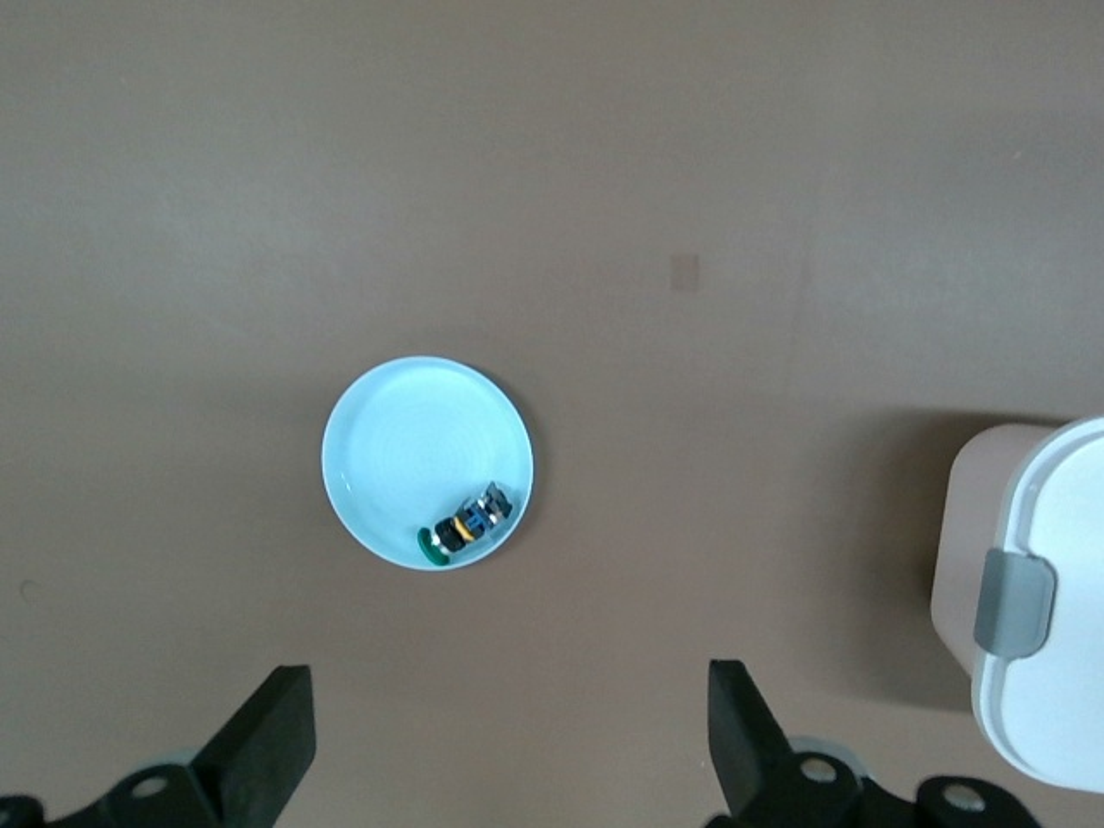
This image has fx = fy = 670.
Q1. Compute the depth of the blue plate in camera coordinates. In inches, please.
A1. Looking through the camera, the blue plate is about 22.7 in away.

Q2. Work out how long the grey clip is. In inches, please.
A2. End to end, the grey clip spans about 2.5 in.

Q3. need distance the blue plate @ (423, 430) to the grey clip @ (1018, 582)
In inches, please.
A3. The distance from the blue plate @ (423, 430) to the grey clip @ (1018, 582) is 17.3 in.

